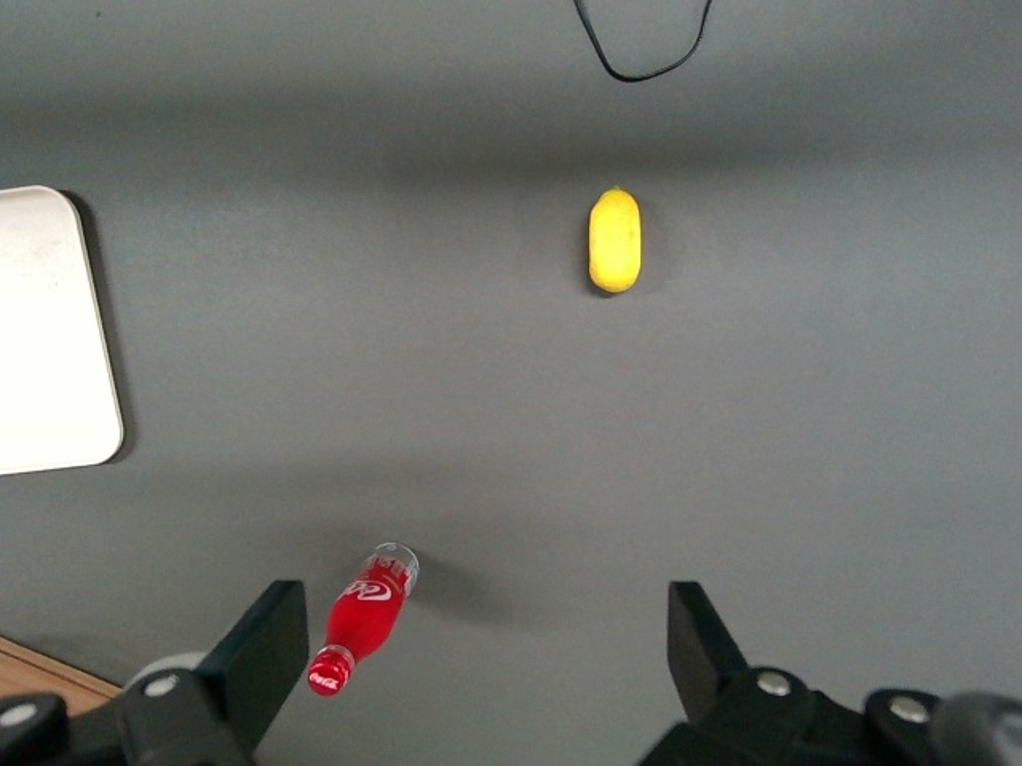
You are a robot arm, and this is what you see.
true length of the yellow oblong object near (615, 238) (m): 0.087
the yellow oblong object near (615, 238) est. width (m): 0.041
